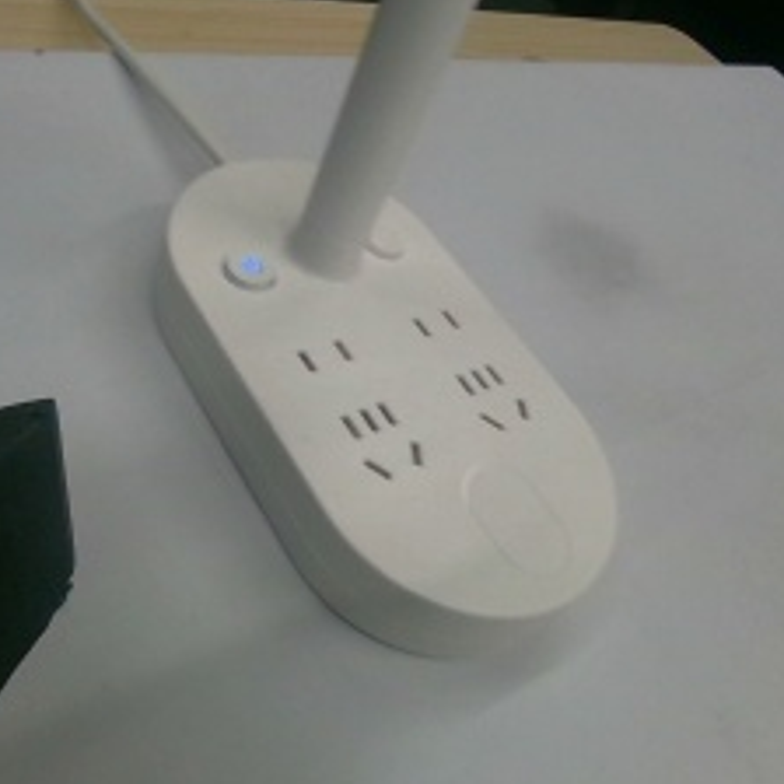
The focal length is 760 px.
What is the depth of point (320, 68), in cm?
38.0
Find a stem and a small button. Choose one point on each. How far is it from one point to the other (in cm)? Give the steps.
Stem: pixel (379, 113), depth ≈ 19.9 cm
Small button: pixel (250, 271), depth ≈ 22.8 cm
Offset across the image ≈ 5.4 cm
Depth offset = 22.8 − 19.9 = 2.9 cm
Total distance = √(offset across the image² + depth offset²) = √(5.4² + 2.9²) = 6.1 cm
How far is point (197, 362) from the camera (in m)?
0.23
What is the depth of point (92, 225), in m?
0.27
